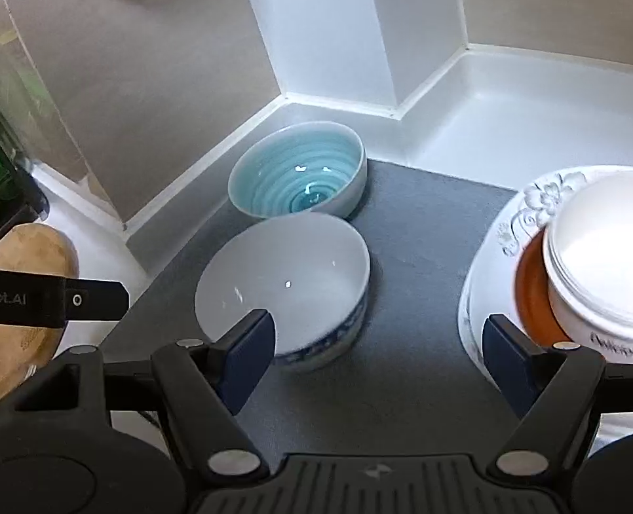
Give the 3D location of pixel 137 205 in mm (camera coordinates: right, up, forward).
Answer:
(-164, 44, 423)

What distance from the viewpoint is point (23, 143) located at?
55.5 cm

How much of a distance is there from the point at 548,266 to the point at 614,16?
28.6cm

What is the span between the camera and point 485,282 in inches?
11.58

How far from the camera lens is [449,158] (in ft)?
1.439

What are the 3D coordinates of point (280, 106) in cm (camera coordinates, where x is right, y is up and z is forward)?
(-4.0, 15.7, 49.6)

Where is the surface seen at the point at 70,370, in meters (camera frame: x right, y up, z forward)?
(-0.047, -0.022, 0.084)

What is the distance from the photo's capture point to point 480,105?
19.12 inches

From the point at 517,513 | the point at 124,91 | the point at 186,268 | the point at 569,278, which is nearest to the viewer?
the point at 517,513

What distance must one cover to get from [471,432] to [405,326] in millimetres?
89

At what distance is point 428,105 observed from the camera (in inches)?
17.66

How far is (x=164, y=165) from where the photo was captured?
1.411ft

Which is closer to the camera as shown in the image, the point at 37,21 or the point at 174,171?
the point at 37,21

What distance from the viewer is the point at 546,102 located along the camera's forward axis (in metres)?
0.450

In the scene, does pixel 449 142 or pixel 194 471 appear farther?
pixel 449 142

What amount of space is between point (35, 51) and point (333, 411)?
1.094 feet

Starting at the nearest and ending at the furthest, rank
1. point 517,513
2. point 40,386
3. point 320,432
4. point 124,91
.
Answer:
point 517,513 → point 40,386 → point 320,432 → point 124,91

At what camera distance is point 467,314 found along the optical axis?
28.1cm

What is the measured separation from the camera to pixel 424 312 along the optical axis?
325 mm

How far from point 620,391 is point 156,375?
0.086 meters

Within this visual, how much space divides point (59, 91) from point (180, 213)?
0.530ft

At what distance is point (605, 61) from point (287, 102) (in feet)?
1.087

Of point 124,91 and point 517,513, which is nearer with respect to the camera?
point 517,513
